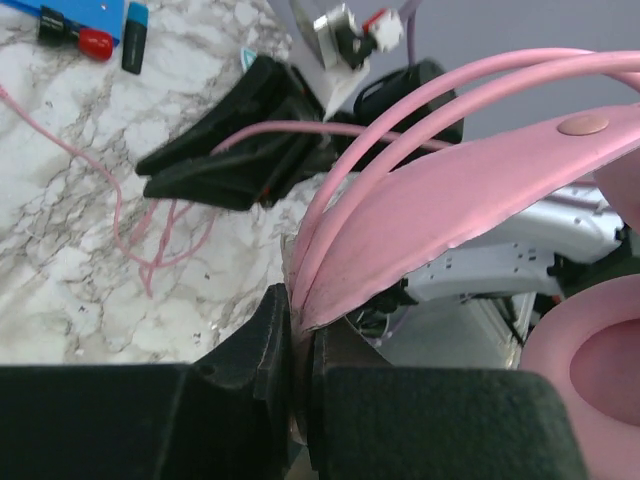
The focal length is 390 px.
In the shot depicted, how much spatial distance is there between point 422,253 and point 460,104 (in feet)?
0.147

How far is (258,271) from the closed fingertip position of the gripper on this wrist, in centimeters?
45.3

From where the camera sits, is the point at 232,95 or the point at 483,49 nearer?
the point at 232,95

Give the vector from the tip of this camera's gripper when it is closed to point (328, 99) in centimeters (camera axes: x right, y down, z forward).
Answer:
(1.0, -11.9, 12.2)

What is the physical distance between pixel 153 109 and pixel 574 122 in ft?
1.820

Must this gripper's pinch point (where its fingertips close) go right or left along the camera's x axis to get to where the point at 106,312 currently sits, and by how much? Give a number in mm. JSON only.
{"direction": "left", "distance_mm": 243}

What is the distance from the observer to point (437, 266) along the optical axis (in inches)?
21.37

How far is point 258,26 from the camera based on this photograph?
70.8 centimetres

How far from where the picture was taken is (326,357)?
7.9cm

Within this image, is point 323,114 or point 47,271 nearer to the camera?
point 323,114

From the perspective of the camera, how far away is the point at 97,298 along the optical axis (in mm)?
445

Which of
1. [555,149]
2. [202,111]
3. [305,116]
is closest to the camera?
[555,149]

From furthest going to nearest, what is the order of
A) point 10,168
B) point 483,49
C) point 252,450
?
point 483,49
point 10,168
point 252,450

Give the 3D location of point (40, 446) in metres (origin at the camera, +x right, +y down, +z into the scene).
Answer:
(-0.022, 0.015, 0.030)

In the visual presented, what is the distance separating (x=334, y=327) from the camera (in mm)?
98

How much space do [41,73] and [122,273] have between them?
0.256 meters

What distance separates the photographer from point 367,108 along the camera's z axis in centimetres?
30.9

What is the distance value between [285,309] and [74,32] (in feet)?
1.751

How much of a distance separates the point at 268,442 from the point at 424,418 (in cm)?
4.5

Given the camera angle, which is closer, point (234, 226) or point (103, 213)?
point (103, 213)

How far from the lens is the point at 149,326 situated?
475mm

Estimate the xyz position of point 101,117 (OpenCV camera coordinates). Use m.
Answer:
(-0.282, -0.162, 0.494)

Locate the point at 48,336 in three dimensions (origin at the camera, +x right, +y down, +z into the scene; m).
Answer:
(-0.289, 0.097, 0.408)

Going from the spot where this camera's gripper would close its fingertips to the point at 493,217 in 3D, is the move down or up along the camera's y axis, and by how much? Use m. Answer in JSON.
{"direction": "up", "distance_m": 0.025}

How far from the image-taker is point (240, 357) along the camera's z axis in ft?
0.262

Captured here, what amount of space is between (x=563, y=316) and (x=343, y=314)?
7.20 inches

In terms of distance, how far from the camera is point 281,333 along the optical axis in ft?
0.313
